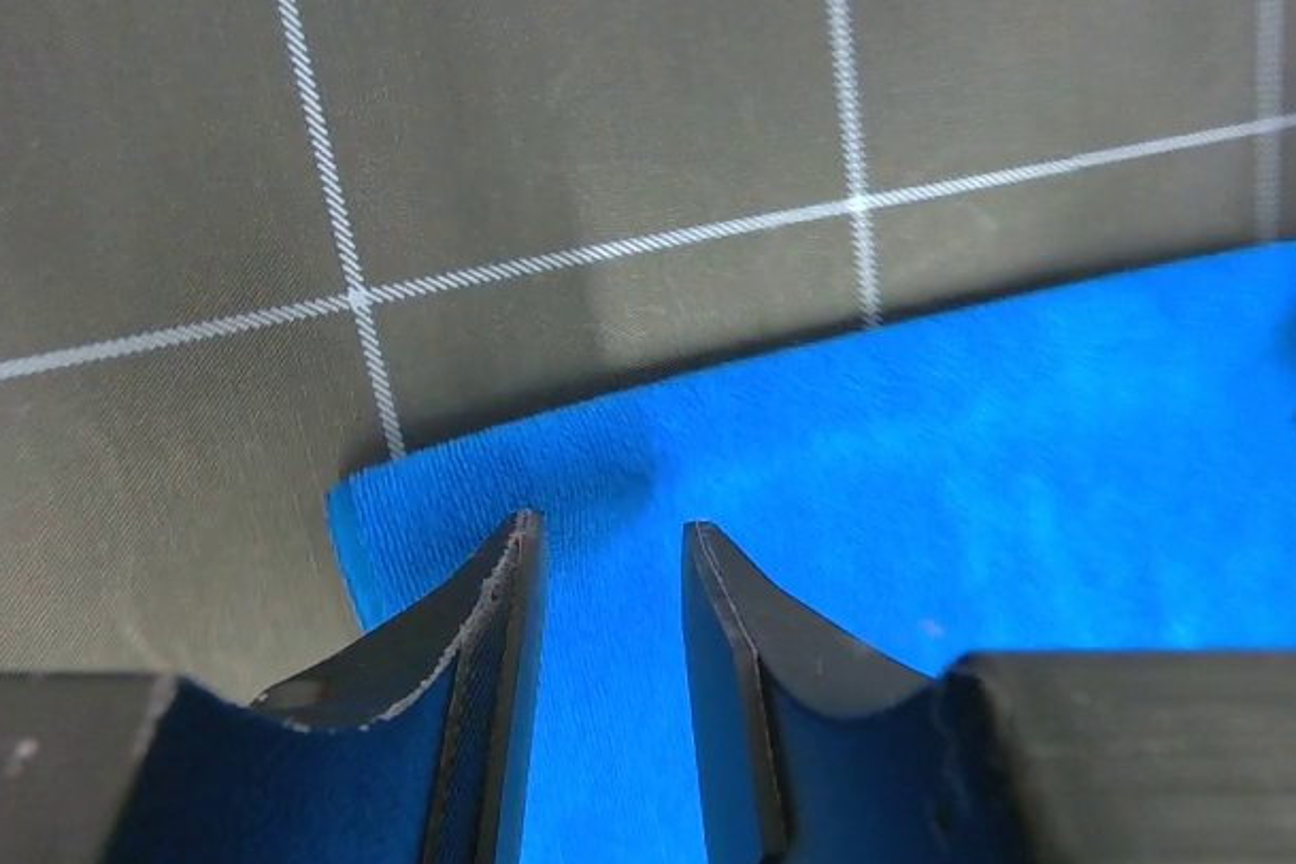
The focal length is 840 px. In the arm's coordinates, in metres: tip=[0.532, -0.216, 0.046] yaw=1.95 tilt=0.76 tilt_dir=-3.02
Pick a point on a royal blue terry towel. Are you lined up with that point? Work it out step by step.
Royal blue terry towel: at (1069, 467)
Where the gripper would land if it went straight down: (587, 504)
Error right in the image ≈ 0.113 m
Error up in the image ≈ 0.003 m
Image right, in the arm's axes = (cos(yaw), sin(yaw)) = (cos(1.95), sin(1.95)) = (-0.370, 0.929)
Image up, in the arm's axes = (-sin(yaw), cos(yaw)) = (-0.929, -0.370)
Move = error right × image right + error up × image up = 0.113 × (-0.370, 0.929) + 0.003 × (-0.929, -0.370) = (-0.045, 0.104) m
New position = tip + move = (0.532, -0.216) + (-0.045, 0.104) = (0.487, -0.112) m
Distance to move = √((-0.045)² + 0.104²) = 0.113 m
Lined up (within 0.02 m)? 0.113 ≥ 0.02, so no
